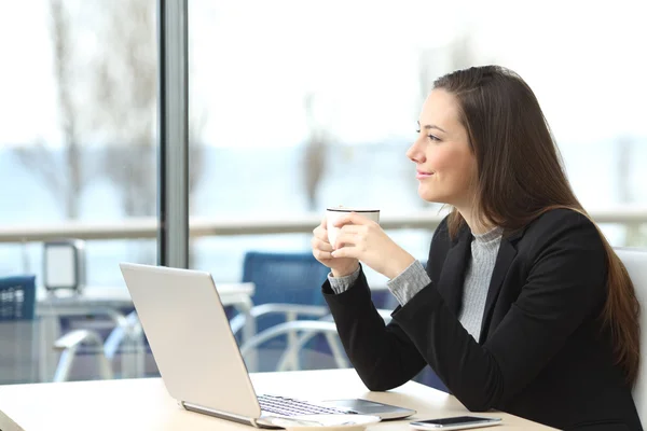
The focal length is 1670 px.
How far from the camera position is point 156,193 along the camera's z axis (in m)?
6.29

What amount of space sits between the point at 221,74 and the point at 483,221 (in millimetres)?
3337

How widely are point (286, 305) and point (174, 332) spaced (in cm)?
415

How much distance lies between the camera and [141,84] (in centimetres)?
618

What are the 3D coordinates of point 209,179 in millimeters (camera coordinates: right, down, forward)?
(-438, -139, 6432)

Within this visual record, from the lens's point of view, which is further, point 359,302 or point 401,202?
point 401,202

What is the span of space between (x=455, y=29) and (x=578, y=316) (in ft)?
13.0

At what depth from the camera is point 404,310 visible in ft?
8.90

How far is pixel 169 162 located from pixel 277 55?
0.62 metres

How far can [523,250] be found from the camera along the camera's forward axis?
298 cm

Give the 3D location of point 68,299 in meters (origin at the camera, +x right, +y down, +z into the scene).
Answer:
(-0.94, 0.31, 6.16)

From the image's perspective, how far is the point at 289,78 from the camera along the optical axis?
6.54 m

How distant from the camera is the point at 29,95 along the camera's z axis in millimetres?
5974

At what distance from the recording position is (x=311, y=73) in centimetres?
657

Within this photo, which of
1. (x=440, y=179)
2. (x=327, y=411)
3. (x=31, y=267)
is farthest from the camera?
(x=31, y=267)

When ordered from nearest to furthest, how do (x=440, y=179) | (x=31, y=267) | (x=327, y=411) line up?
(x=327, y=411) → (x=440, y=179) → (x=31, y=267)

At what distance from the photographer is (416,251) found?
6.83 m

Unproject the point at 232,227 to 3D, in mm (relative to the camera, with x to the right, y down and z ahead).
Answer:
(-357, 49, 6544)

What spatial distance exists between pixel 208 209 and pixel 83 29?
34.7 inches

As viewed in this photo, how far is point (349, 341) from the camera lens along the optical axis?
3.17 m

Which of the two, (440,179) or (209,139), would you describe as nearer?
(440,179)

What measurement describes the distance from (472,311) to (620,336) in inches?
14.3

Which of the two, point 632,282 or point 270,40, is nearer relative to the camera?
point 632,282
